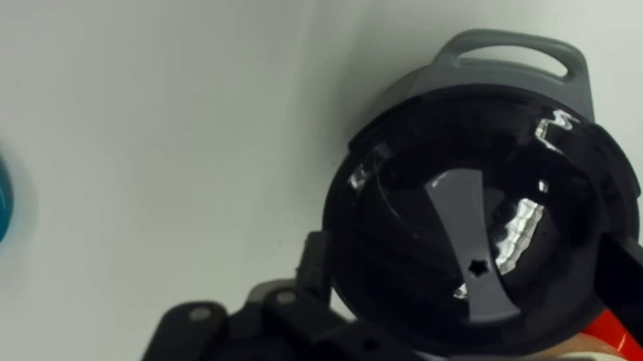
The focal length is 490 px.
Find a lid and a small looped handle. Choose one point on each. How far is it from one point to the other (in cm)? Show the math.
Lid: pixel (485, 185), depth ≈ 16.7 cm
Small looped handle: pixel (452, 71), depth ≈ 16.1 cm
Gap in the image plane ≈ 3.9 cm
Depth gap = 16.7 − 16.1 = 0.6 cm
Straight-line distance = √(gap in the image plane² + depth gap²) = √(3.9² + 0.6²) = 3.9 cm
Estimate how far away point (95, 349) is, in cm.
33.9
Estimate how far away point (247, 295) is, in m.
0.31
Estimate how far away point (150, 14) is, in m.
0.24
